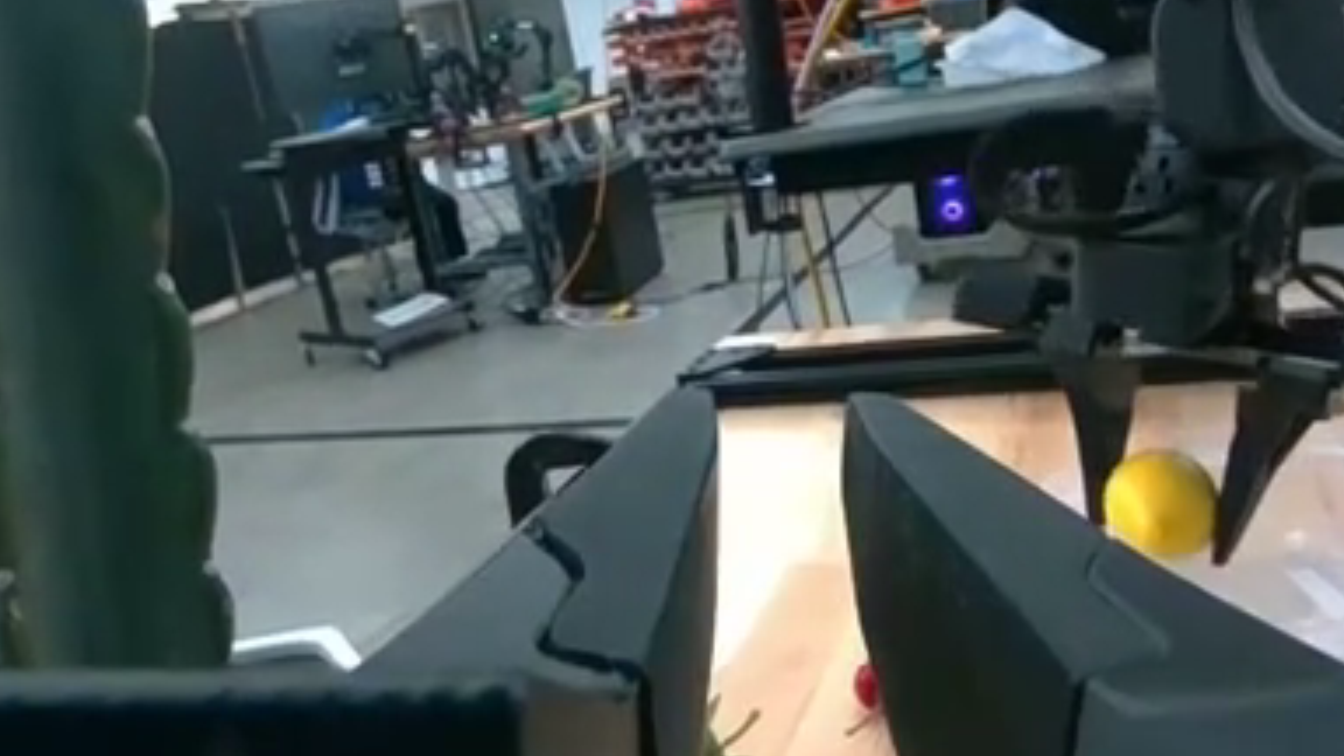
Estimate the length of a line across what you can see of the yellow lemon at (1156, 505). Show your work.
Real size ≈ 3.9 cm
Edge pixels: (1107, 505), (1212, 505)
Apparent size = 1212 − 1107 = 105 px
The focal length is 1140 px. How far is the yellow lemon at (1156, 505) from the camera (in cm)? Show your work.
Depth = focal length × real size ÷ apparent size = 1140 × 3.9 ÷ 105 = 42.3 cm
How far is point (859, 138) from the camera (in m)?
1.146
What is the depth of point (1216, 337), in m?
0.428
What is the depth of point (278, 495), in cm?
331.1
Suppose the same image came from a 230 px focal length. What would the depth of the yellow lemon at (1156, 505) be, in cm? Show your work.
Depth = focal length × real size ÷ apparent size = 230 × 3.9 ÷ 105 = 8.5 cm
